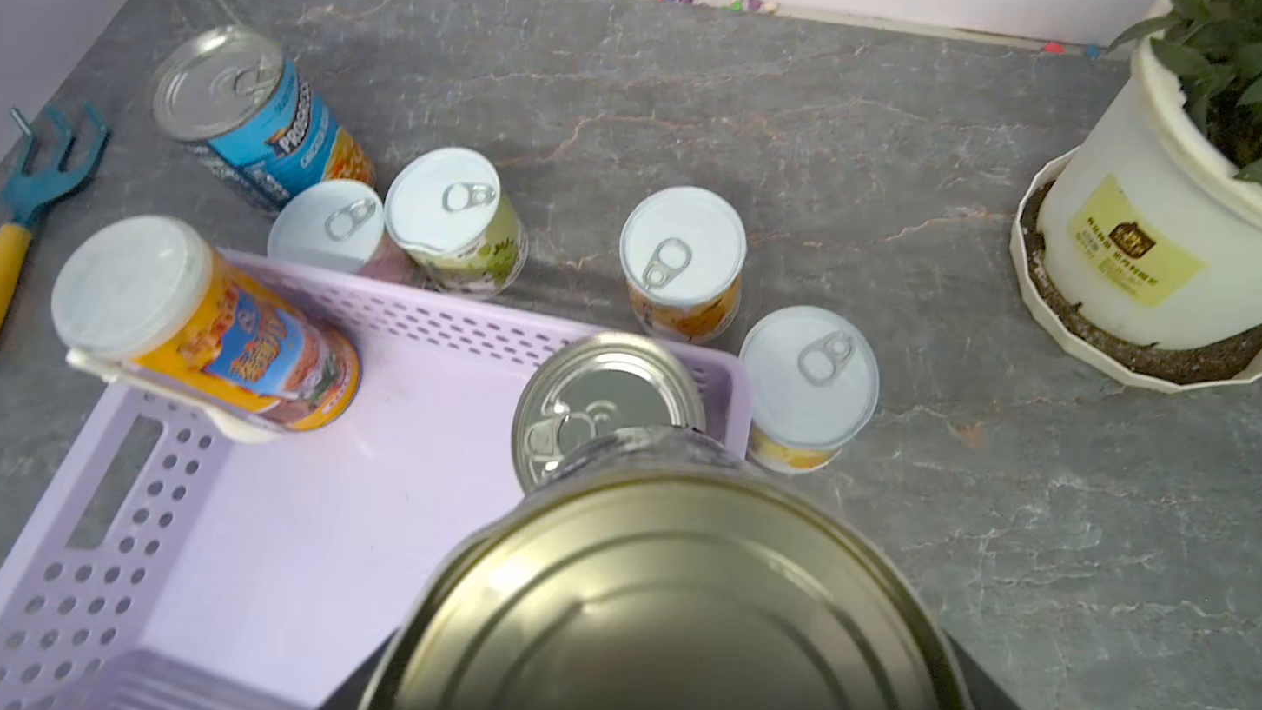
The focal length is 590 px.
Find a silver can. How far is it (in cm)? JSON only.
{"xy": [612, 381], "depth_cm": 25.9}
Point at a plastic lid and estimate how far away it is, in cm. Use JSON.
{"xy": [809, 356], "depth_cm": 31.4}
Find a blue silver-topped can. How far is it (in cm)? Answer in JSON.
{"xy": [235, 102], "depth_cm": 34.9}
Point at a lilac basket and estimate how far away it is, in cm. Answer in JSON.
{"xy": [161, 635], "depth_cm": 33.8}
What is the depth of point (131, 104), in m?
0.506
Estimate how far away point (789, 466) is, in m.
0.333
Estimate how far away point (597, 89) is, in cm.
47.5
